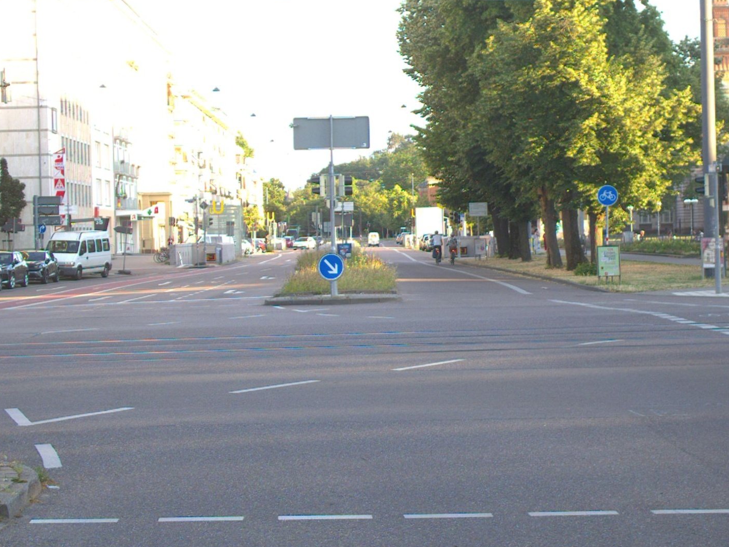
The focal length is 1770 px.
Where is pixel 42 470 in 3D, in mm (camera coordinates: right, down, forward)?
(-2076, 1261, 11427)

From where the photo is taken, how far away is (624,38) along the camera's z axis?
6673 cm

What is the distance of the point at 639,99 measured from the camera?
59.1m

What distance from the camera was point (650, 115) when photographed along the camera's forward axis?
56.4m

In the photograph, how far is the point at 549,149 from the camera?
59.2 metres

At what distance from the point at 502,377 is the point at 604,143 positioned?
1590 inches

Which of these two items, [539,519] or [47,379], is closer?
[539,519]

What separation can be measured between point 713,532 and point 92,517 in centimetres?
349

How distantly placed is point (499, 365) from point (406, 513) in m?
10.2

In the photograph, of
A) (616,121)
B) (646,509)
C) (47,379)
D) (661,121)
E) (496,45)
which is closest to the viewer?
(646,509)

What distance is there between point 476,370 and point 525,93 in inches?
1595

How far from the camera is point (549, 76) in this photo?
58.9 metres

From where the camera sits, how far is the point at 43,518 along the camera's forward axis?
33.1ft

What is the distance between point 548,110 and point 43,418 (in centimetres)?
4591

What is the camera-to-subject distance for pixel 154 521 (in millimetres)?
9960

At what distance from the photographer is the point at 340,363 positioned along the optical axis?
20934 mm

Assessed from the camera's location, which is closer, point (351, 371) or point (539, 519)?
point (539, 519)

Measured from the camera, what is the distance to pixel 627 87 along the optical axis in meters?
56.4

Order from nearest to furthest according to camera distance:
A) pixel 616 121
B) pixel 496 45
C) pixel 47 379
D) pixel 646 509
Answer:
pixel 646 509
pixel 47 379
pixel 616 121
pixel 496 45

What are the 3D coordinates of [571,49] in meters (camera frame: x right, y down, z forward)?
(6.80, -7.32, 58.05)

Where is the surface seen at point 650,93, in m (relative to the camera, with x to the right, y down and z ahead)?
(9.44, -5.90, 58.33)

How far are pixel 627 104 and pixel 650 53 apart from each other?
4767 mm

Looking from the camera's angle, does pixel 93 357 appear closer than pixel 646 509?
No
